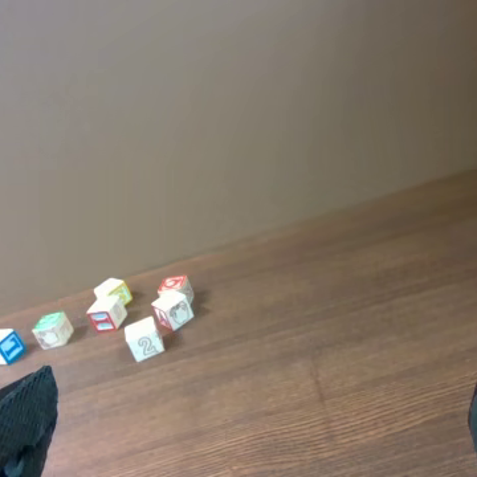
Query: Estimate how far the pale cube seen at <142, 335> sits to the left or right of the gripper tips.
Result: Left: 12.4 cm
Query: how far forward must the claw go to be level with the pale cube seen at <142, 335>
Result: 27.9 cm
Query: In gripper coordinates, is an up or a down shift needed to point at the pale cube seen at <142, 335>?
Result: Down
